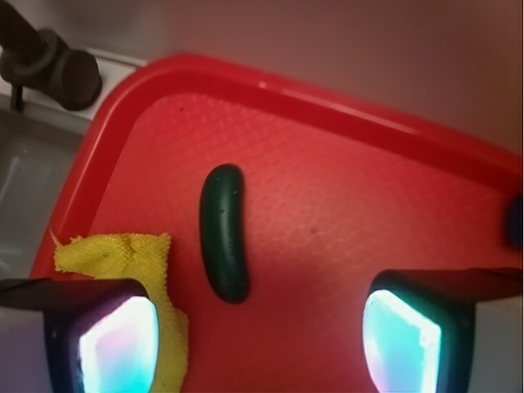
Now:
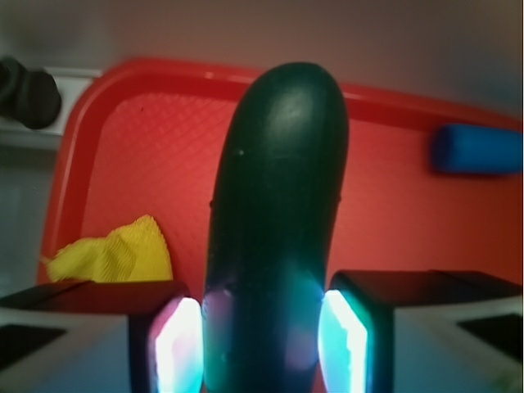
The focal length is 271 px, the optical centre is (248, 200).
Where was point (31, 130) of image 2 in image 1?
[65, 110]
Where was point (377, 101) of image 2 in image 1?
[452, 147]
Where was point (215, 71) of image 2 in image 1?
[269, 81]
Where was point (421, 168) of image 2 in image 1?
[489, 235]
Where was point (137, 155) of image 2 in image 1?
[166, 159]
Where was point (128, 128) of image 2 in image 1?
[163, 127]
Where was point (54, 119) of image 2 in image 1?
[91, 103]
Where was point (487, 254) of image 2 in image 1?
out of view
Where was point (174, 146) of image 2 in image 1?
[208, 156]
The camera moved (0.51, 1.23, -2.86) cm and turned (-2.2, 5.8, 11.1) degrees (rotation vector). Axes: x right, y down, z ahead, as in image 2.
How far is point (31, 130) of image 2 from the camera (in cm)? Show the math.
In image 1: (65, 110)
Lens distortion: too large to triangulate
Estimated depth ≈ 22.9 cm
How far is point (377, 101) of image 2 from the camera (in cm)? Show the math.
In image 1: (452, 147)
Lens distortion: too large to triangulate
Estimated depth ≈ 20.1 cm
